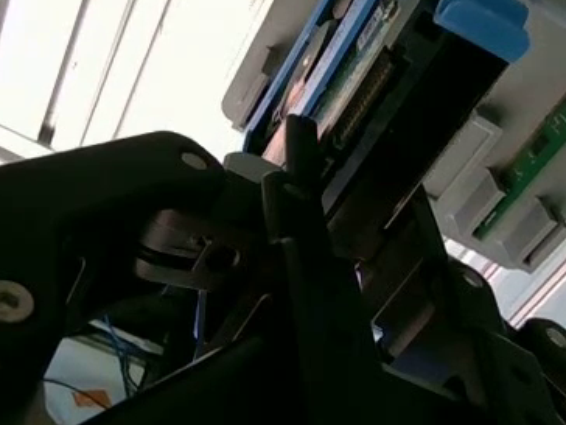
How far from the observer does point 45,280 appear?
0.077 meters

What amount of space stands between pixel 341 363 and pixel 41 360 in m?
0.037

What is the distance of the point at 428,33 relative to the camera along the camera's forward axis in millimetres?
127

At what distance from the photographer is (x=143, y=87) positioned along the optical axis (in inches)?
13.63

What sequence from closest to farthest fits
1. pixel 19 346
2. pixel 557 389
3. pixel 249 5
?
pixel 19 346, pixel 557 389, pixel 249 5

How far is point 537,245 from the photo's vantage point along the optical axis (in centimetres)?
34.2

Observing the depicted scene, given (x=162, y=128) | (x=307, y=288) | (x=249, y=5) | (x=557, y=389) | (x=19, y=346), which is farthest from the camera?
(x=162, y=128)

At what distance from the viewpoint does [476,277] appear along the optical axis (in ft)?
0.416

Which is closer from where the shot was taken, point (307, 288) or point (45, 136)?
point (307, 288)

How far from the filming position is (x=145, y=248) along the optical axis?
4.26 inches

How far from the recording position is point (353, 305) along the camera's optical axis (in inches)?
3.61

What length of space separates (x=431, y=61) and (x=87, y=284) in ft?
0.258

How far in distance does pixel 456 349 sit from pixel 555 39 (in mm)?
249

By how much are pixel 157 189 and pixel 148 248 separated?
12mm

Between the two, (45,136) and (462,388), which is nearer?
(462,388)

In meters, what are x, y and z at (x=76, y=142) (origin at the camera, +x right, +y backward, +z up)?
(-0.121, -0.366, 0.041)

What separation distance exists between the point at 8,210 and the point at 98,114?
0.286 meters

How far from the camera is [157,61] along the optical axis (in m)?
0.338

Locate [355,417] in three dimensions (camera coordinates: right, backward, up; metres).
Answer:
(0.009, -0.073, -0.025)

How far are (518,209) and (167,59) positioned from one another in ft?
0.698

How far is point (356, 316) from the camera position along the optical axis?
90 millimetres

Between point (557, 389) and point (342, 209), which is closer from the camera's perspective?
point (557, 389)

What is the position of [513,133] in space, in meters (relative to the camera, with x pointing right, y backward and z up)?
(0.124, -0.329, 0.043)
